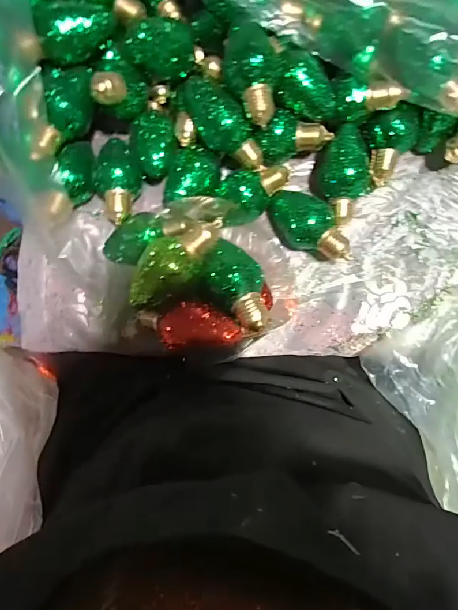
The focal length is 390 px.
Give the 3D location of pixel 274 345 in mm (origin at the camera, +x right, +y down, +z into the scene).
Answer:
(48, 43, 416)

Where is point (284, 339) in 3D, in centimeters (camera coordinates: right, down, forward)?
(5.9, 3.7, 41.7)

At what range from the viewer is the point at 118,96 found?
0.36 metres

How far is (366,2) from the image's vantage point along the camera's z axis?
1.040 feet

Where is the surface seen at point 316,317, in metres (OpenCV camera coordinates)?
(0.094, 0.014, 0.417)

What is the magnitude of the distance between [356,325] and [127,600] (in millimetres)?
334

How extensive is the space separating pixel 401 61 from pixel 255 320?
11.22 inches

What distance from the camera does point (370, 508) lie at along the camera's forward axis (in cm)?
16.9

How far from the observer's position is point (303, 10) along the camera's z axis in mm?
383

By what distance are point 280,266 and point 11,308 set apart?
30.0 centimetres

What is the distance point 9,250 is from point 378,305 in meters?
0.40

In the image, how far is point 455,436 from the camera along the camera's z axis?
36.7cm

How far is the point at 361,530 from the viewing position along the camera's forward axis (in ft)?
0.53

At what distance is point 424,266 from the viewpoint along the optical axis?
1.374ft

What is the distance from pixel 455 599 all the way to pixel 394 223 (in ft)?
1.19

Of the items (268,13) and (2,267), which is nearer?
(268,13)

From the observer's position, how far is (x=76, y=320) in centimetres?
42.5

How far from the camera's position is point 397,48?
0.37 m

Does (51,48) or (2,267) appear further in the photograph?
(2,267)

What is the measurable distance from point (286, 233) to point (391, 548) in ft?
0.99
